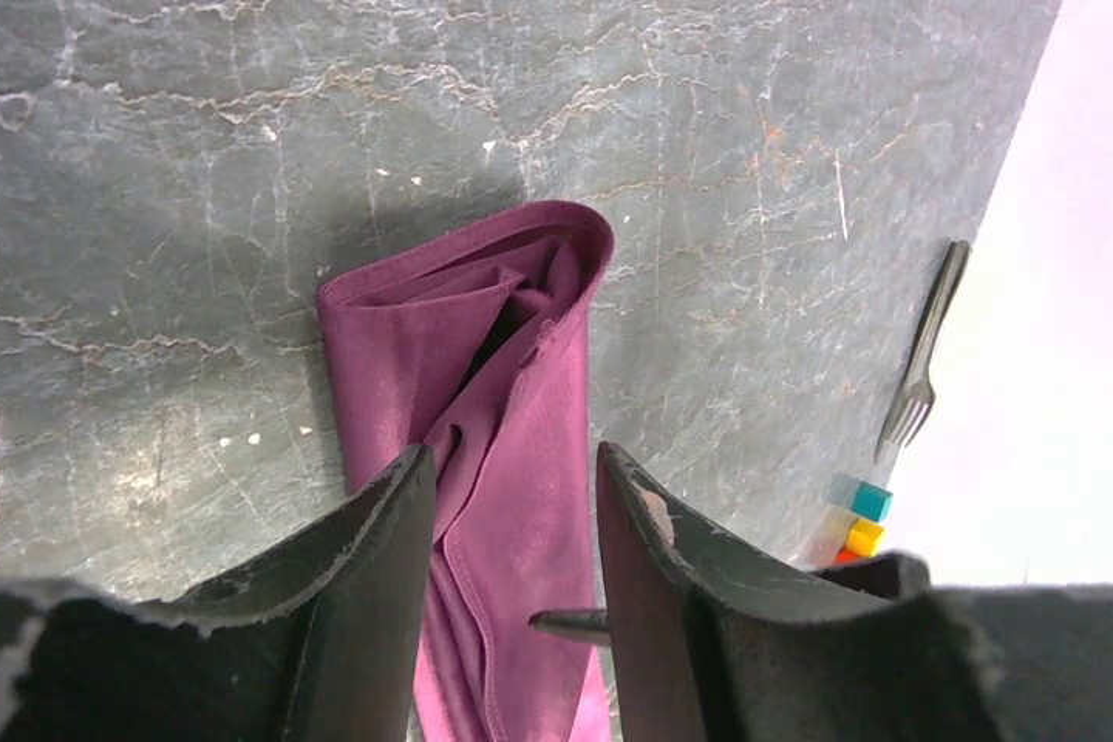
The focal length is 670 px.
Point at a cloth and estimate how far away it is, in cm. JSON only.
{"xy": [453, 323], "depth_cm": 17.6}
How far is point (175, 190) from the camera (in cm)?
13.4
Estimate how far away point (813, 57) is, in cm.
30.3
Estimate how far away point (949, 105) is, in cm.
45.9
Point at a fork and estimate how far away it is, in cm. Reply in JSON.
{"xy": [912, 402], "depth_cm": 62.6}
